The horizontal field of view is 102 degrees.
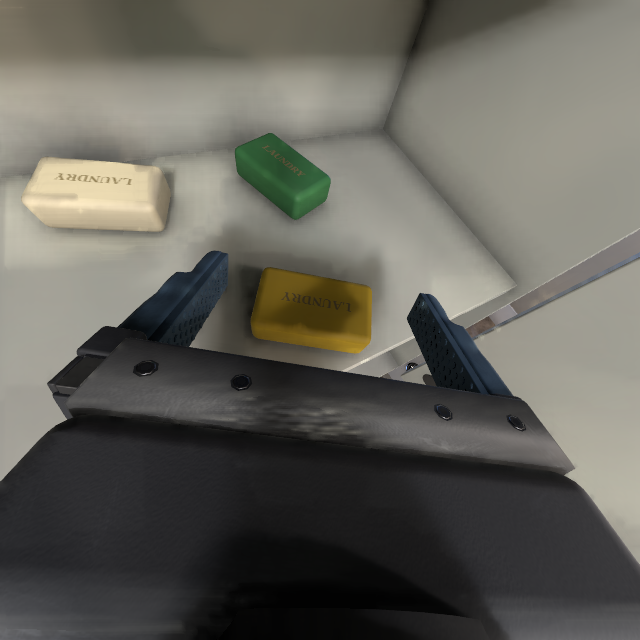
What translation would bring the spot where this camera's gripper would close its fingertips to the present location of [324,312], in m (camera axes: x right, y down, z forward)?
(0.001, 0.013, 0.034)

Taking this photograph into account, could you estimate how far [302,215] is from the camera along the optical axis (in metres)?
0.255

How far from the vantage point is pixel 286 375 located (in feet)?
0.208

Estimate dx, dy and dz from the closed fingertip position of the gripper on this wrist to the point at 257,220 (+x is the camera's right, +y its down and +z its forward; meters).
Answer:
(-0.064, -0.078, 0.098)

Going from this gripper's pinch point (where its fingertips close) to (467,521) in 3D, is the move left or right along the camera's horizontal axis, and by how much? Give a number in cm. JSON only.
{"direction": "right", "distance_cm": 2.3}

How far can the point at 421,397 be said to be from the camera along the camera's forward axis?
0.067 meters

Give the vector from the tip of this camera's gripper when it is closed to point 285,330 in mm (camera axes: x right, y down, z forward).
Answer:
(-27, 26, 26)

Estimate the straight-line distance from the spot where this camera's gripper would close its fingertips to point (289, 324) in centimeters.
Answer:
4.1

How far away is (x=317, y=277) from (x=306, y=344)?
2.05 inches

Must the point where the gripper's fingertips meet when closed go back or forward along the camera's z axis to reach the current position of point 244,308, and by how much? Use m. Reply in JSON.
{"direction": "forward", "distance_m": 0.057}

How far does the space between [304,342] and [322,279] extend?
5.0 cm

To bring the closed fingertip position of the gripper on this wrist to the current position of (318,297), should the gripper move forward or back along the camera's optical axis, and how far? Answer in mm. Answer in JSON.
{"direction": "forward", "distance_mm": 38}

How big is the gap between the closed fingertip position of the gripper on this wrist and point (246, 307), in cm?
8.5

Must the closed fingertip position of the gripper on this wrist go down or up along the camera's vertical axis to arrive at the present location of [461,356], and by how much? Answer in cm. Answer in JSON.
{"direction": "down", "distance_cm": 3.4}

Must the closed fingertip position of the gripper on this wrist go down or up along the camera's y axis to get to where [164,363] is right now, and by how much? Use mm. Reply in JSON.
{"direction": "down", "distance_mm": 29}

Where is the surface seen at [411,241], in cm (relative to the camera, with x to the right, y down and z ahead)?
(9.8, -8.4, 27.4)

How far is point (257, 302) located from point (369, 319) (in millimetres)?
82

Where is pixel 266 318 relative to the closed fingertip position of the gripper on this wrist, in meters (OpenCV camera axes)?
(-0.039, 0.018, 0.024)

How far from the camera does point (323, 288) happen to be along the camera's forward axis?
194 millimetres

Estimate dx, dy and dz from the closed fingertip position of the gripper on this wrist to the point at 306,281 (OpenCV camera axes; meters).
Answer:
(-0.013, -0.010, 0.042)
